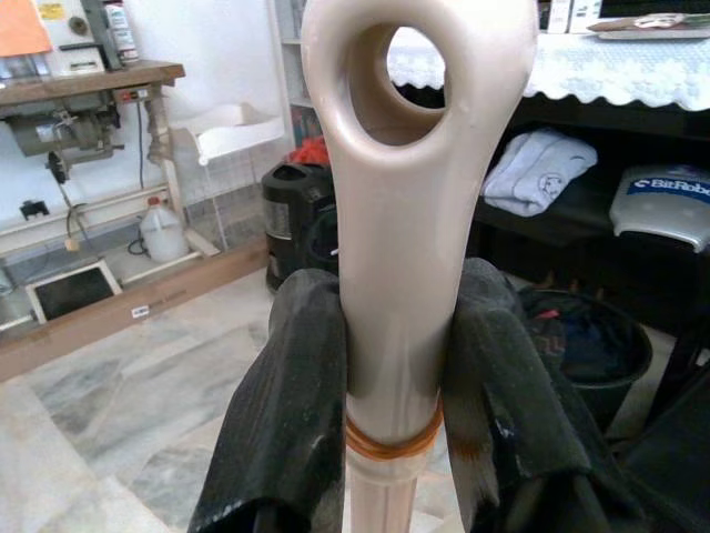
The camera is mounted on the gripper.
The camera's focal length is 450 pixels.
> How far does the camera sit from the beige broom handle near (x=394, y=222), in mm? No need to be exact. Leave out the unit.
67
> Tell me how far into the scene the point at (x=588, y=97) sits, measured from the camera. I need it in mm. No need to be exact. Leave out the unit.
820
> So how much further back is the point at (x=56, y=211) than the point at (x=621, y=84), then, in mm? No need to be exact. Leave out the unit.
852
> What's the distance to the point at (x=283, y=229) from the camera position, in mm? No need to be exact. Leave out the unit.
1302
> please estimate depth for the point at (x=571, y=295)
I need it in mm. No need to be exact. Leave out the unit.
911
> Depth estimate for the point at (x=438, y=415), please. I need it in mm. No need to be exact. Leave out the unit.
103
